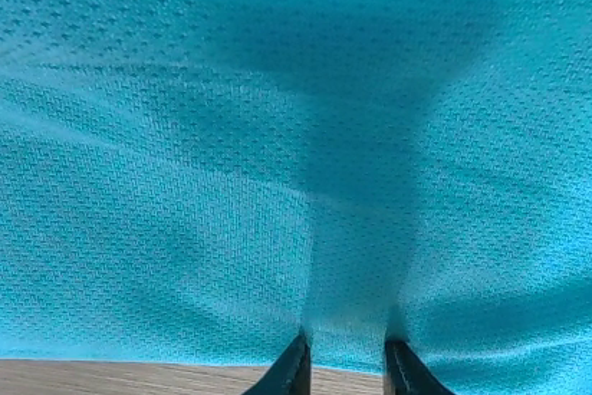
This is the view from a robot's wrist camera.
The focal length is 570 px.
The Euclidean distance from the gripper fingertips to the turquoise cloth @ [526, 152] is 73 mm.
